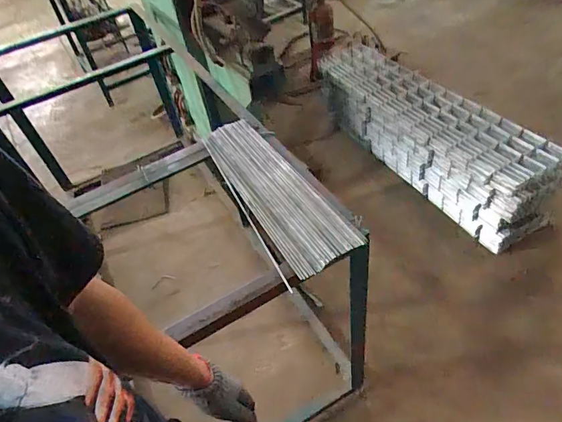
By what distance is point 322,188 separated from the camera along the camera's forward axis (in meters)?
0.947

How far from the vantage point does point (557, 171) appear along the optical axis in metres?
1.567

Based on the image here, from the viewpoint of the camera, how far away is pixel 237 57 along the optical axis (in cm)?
153.1

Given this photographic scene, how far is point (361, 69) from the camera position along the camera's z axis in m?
2.132

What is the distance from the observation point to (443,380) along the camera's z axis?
1421 millimetres

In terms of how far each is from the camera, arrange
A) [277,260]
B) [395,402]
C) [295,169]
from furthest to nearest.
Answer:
[395,402] > [295,169] > [277,260]

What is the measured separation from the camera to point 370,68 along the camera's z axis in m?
2.108

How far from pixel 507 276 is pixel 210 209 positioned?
4.347 ft

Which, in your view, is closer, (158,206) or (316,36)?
(158,206)

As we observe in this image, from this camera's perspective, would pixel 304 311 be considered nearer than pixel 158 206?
Yes

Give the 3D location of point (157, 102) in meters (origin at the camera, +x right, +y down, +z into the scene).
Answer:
(-0.744, -0.655, 2.505)

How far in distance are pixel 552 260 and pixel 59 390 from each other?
196.2 cm

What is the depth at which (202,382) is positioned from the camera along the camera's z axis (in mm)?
595

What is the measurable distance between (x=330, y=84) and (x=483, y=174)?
0.925 meters

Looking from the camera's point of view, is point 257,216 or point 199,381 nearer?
point 199,381

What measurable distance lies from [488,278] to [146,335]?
153.0cm

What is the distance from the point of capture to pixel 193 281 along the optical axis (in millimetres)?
1869

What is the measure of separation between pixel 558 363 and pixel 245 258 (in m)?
1.254

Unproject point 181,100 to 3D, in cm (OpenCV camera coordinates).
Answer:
(-51.5, -57.3, 215.2)

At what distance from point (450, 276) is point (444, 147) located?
0.531 meters

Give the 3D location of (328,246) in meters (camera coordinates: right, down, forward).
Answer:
(0.090, 0.067, 0.796)

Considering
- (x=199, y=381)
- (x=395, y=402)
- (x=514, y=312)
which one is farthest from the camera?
(x=514, y=312)

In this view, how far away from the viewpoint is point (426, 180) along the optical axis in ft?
6.354
